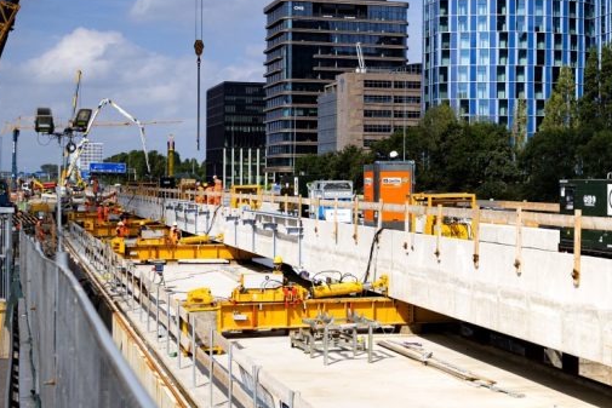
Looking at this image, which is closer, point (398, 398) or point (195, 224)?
point (398, 398)

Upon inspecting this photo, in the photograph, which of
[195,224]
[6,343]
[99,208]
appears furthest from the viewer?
[99,208]

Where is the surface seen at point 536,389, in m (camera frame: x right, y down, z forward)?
(4.50, 3.62, 18.91)

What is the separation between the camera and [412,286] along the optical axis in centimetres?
2275

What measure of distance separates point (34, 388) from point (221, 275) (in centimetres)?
2765

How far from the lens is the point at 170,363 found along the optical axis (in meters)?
22.3

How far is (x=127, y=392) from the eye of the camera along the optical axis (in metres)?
2.49

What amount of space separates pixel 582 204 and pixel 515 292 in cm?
627

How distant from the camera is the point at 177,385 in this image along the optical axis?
1987cm

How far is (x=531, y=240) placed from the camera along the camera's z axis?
2397cm

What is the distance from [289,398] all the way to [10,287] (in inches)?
357

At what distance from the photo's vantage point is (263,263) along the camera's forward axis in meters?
45.4

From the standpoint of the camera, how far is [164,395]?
17990 mm

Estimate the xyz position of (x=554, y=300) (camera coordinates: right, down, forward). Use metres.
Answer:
(4.25, 1.66, 16.44)

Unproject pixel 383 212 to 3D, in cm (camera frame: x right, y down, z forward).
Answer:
(213, 23, 2647)

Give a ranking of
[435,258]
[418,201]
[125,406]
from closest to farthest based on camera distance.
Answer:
1. [125,406]
2. [435,258]
3. [418,201]

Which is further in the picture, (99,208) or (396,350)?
(99,208)

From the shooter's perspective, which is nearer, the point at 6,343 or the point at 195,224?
the point at 6,343

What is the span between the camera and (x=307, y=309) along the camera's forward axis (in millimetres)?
24671

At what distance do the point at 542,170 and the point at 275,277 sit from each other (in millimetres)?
39056

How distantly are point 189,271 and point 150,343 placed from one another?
47.3ft

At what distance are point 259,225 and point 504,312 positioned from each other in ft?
59.7

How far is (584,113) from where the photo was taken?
7736 centimetres
